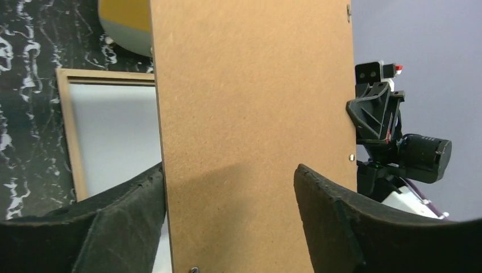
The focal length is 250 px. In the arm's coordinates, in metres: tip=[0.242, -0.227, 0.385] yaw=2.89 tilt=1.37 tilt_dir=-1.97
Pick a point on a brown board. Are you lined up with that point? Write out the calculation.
Brown board: pixel (253, 56)
Where the gripper would land if it went straight down: (218, 174)
Error right in the image ~ 0.012 m
Error up in the image ~ 0.089 m
Image right, in the arm's axes = (cos(yaw), sin(yaw)) = (cos(2.89), sin(2.89)) = (-0.969, 0.249)
Image up, in the arm's axes = (-sin(yaw), cos(yaw)) = (-0.249, -0.969)
Move = error right * image right + error up * image up = 0.012 * (-0.969, 0.249) + 0.089 * (-0.249, -0.969) = (-0.034, -0.083) m
New position = tip + move = (0.242, -0.227) + (-0.034, -0.083) = (0.208, -0.310) m
Distance to move = sqrt((-0.034)**2 + (-0.083)**2) = 0.090 m
Lined up (within 0.02 m)? 0.090 >= 0.02, so no
